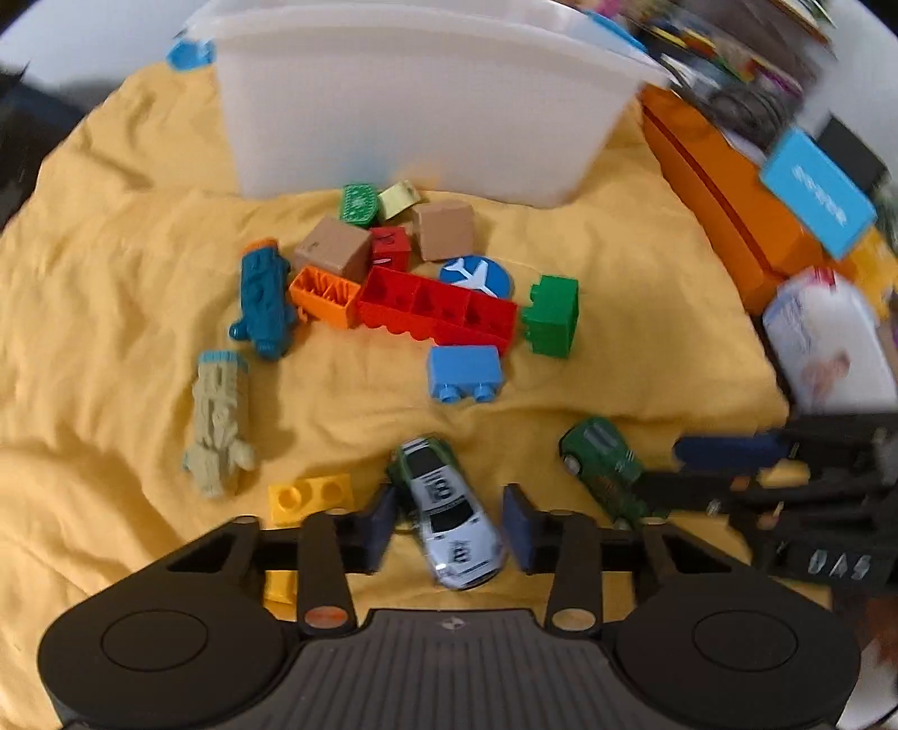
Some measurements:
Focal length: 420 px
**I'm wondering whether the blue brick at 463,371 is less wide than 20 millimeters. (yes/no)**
no

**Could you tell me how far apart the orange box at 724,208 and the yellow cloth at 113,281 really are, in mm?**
I'd say 464 millimeters.

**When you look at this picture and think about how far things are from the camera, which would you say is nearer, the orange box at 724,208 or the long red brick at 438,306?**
That would be the long red brick.

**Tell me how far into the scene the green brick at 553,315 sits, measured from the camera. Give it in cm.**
The camera is 18.7 centimeters from the green brick at 553,315.

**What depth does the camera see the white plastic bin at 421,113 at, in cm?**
The white plastic bin at 421,113 sits about 18.5 centimeters away.

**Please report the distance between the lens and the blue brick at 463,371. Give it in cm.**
I'd say 17.9 centimeters.

